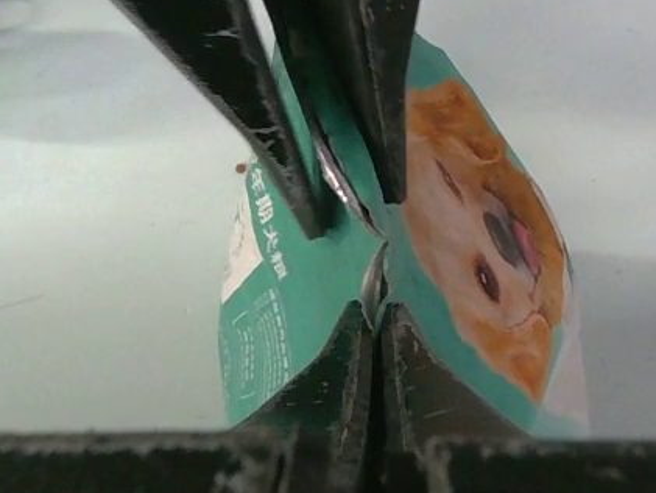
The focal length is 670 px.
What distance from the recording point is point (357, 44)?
130 millimetres

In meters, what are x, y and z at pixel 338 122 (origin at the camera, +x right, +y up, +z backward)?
(0.003, 0.028, -0.154)

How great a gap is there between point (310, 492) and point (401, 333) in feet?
0.26

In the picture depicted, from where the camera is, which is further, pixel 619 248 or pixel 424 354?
pixel 619 248

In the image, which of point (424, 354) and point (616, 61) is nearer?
point (424, 354)

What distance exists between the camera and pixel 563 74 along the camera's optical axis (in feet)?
1.79

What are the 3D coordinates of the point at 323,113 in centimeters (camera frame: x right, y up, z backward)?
(-0.1, 3.0, -15.4)

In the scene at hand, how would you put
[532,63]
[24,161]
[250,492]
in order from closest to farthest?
[250,492] < [24,161] < [532,63]

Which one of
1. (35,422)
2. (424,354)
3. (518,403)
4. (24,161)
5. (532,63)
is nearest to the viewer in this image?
(424,354)

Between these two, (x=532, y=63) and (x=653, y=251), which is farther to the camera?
(x=532, y=63)

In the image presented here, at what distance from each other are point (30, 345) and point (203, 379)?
11.8 cm

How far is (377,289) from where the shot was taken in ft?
0.48

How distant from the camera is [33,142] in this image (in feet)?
1.67

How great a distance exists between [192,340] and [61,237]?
12.0cm

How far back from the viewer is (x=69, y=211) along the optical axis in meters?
0.49

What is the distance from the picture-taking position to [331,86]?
0.503ft

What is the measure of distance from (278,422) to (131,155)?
1.495 ft

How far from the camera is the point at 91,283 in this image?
0.48 m

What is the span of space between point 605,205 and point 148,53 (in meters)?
0.38

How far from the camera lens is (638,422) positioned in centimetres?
46.9

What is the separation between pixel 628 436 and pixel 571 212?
6.71 inches

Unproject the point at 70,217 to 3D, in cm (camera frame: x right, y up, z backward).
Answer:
(-18.2, 2.1, -49.4)

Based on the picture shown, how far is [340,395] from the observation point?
92 mm
